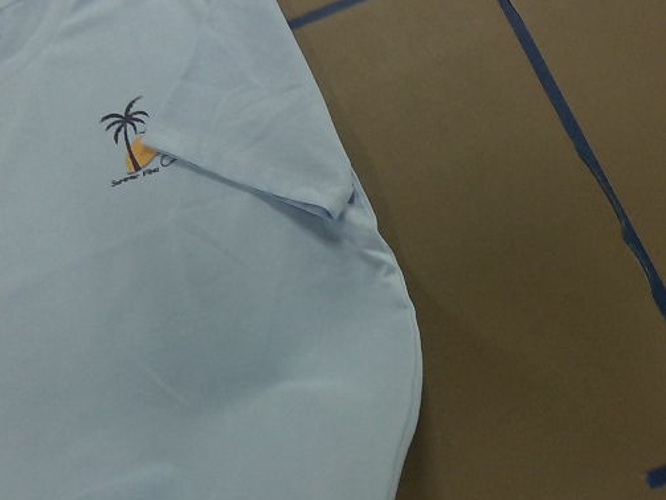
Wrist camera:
- pixel 268,289 camera depth: 443 millimetres
- depth to pixel 576,125: 439 millimetres
- depth to pixel 350,435: 405 millimetres
- pixel 558,429 depth from viewpoint: 394 millimetres
- estimated depth of pixel 468,230: 433 millimetres
